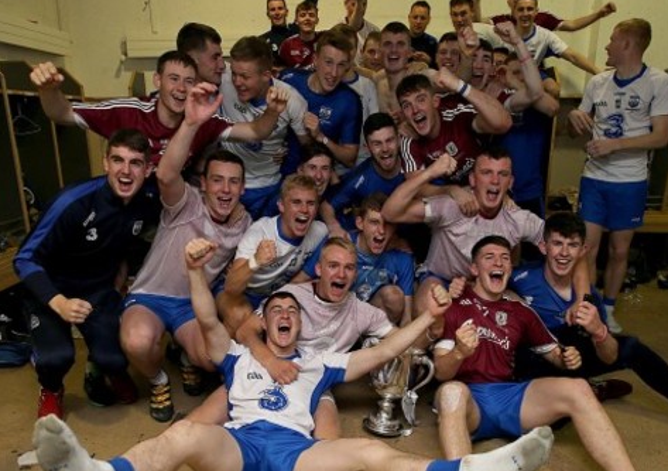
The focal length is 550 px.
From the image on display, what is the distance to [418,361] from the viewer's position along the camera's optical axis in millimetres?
2025

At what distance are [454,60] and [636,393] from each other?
1965 mm

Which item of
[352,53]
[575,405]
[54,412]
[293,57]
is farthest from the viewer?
[293,57]

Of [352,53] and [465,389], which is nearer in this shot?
[465,389]

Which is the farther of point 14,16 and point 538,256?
point 14,16

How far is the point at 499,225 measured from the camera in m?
2.39

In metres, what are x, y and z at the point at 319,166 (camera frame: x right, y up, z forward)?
(-0.06, 0.31, 2.49)

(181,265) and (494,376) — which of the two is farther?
(181,265)

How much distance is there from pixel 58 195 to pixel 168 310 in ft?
2.00

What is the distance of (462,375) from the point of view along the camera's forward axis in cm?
199

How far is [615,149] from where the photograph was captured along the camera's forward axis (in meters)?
2.84

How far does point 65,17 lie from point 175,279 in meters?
3.72

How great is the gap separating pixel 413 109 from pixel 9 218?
2.66 m

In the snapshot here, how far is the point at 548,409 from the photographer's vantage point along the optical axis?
179 cm

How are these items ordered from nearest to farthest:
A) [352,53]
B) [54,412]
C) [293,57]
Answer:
[54,412]
[352,53]
[293,57]

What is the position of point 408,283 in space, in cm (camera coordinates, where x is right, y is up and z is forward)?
(33, -21, 243)

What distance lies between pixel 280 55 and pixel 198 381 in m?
2.31

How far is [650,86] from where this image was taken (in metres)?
2.78

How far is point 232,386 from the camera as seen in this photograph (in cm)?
183

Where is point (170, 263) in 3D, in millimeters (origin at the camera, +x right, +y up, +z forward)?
(-676, -118, 2326)

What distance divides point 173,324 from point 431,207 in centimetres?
120

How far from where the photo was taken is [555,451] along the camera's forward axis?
76.9 inches

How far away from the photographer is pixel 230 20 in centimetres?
488
